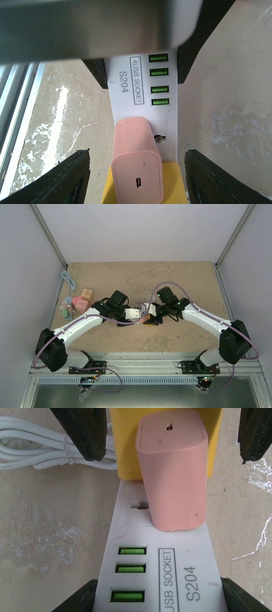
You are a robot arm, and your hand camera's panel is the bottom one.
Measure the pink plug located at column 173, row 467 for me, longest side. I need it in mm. Somewhere around 57 millimeters.
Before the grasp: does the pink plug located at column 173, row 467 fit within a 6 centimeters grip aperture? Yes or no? Yes.
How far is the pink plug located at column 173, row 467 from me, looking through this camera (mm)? Around 79 millimeters.
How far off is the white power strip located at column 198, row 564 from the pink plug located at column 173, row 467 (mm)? Around 41 millimeters, point to point.
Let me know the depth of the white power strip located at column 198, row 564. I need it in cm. Approximately 8.9 centimeters.
